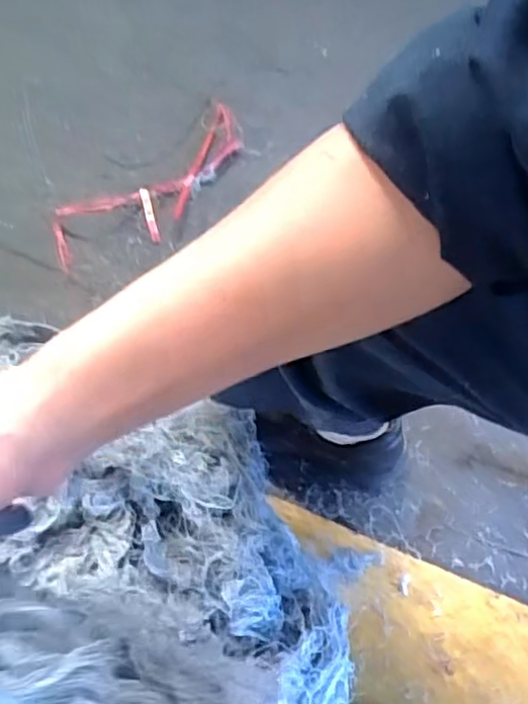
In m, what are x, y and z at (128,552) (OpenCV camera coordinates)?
(-0.121, 0.181, 0.612)

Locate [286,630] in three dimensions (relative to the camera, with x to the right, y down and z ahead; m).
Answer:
(0.021, 0.254, 0.608)

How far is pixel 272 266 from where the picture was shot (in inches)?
11.61

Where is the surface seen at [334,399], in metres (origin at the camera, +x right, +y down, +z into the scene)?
(0.045, 0.031, 0.443)

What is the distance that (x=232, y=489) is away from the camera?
0.63 metres

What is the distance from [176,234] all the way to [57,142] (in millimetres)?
248

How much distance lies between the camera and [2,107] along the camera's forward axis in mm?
1057

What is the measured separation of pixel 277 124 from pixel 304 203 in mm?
788

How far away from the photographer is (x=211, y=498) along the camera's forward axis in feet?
2.06

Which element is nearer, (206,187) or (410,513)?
(410,513)

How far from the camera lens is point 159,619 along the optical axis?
58.9cm

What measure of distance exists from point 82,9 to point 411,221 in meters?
1.00

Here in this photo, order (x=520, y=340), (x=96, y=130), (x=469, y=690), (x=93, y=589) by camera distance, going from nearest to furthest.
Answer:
(x=520, y=340) → (x=93, y=589) → (x=469, y=690) → (x=96, y=130)

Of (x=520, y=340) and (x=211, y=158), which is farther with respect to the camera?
(x=211, y=158)

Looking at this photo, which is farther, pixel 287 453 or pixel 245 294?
pixel 287 453

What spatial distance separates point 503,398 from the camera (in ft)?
1.25

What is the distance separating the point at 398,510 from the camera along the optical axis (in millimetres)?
773

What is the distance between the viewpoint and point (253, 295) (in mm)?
298

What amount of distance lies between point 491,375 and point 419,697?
463 mm

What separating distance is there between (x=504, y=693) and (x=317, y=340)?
1.848ft

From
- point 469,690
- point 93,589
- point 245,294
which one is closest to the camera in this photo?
point 245,294

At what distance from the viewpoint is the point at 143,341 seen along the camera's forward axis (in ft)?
0.95

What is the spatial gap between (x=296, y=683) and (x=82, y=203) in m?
0.68
